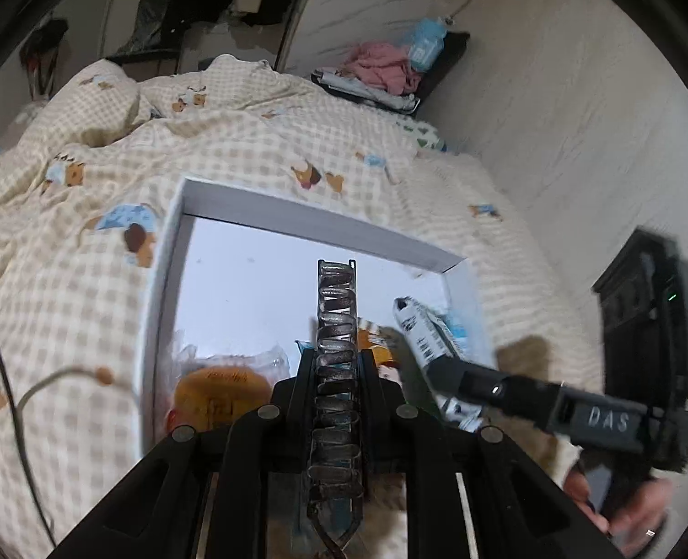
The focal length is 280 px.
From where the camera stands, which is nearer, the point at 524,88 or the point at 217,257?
the point at 217,257

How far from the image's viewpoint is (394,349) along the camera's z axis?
0.207m

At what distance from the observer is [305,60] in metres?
1.241

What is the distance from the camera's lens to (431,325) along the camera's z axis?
0.502 ft

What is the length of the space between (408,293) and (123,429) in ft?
0.790

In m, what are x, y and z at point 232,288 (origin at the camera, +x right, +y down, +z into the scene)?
(-0.071, 0.006, 0.171)

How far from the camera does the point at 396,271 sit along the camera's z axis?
25.6 cm

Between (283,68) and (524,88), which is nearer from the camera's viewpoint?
(524,88)

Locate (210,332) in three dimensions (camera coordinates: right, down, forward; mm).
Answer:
(-80, 31, 152)

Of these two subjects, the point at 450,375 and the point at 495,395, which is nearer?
the point at 495,395

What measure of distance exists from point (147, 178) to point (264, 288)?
0.409 ft

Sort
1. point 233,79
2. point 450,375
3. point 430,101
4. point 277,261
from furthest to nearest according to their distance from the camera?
point 430,101 → point 233,79 → point 277,261 → point 450,375

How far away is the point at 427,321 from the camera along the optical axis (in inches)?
6.12

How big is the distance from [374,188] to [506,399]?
0.236 metres

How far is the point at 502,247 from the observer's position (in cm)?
42.0

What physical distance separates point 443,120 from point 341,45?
0.803 meters

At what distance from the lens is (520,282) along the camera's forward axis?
0.285m

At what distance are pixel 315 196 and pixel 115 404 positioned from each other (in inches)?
8.48

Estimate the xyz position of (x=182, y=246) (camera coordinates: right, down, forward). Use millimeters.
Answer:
(-106, -22, 163)

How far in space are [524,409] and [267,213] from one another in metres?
0.190

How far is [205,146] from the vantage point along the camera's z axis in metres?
0.210

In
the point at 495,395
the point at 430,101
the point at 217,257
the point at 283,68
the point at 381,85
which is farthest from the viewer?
the point at 283,68

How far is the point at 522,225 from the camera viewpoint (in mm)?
525
